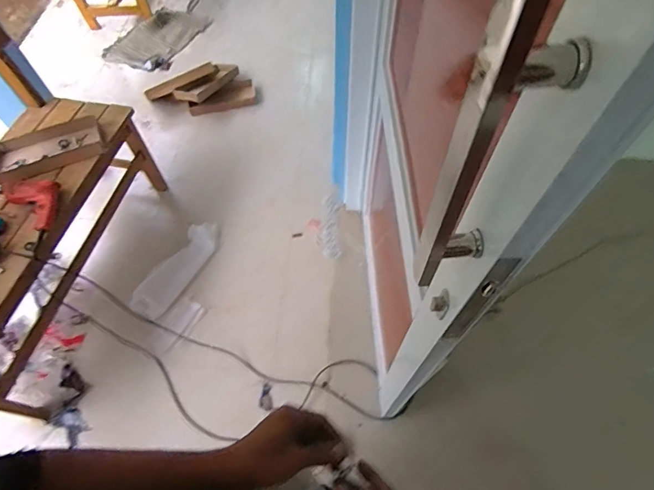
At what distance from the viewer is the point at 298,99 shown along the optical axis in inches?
82.52

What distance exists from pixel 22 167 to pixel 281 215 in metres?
0.922

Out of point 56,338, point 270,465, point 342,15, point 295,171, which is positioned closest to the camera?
point 270,465

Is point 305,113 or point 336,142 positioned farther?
point 305,113

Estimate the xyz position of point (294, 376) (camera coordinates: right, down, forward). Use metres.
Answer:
(-0.113, 0.457, 1.413)

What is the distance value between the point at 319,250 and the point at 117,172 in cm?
88.0

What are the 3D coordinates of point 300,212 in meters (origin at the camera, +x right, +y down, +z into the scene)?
(-0.117, -0.141, 1.763)

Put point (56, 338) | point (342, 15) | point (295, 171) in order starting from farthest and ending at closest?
point (295, 171) > point (56, 338) > point (342, 15)

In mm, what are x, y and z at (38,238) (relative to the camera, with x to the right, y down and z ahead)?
(-854, -19, 1197)

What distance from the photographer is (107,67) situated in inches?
89.40

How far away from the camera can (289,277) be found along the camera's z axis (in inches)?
64.00

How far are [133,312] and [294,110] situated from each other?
1220 mm

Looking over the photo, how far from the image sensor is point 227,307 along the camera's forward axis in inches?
61.40

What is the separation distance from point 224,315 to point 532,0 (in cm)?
148.0

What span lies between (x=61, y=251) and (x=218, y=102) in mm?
1027

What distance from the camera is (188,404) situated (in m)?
1.399

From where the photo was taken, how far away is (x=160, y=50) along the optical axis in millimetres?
2260

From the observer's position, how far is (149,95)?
1.939 metres

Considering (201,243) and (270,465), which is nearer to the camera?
(270,465)

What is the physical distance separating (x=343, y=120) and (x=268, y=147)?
0.667m

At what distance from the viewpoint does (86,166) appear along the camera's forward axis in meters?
1.353

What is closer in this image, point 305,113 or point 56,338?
point 56,338

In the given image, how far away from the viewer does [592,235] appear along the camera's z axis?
1.483 meters
